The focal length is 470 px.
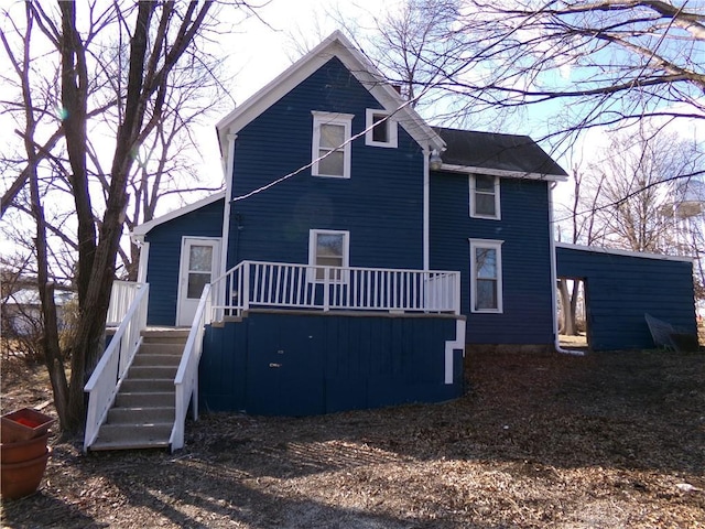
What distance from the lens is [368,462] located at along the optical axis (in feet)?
16.6

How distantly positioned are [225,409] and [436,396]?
3451 mm

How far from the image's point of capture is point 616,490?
4.13 metres

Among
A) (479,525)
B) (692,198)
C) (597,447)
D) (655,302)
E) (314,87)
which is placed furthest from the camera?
(655,302)

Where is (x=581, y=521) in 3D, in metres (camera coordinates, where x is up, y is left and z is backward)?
(-1.97, -1.75, -3.58)

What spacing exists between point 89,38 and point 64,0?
2.48 feet

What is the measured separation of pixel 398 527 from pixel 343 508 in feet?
1.88

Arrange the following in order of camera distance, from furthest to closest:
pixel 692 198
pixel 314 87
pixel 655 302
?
1. pixel 655 302
2. pixel 314 87
3. pixel 692 198

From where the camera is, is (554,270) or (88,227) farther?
(554,270)

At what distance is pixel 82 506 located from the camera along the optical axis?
4.09 m

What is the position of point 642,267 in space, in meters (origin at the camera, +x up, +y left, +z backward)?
(-0.07, -7.86, -12.66)

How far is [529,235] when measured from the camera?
12.0 m

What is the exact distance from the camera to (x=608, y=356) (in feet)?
37.0

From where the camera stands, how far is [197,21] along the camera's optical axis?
21.1 ft

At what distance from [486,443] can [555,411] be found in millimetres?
1885

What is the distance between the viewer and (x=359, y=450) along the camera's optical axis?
5477 millimetres

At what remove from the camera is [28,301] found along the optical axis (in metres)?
13.1

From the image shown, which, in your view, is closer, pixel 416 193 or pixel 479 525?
pixel 479 525

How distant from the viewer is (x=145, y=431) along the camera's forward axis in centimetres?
558

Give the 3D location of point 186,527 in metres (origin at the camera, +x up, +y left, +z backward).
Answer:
(-2.05, 1.29, -3.65)

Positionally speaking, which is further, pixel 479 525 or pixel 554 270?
pixel 554 270

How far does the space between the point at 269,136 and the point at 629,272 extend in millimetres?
10038

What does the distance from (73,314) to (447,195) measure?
9.92 meters
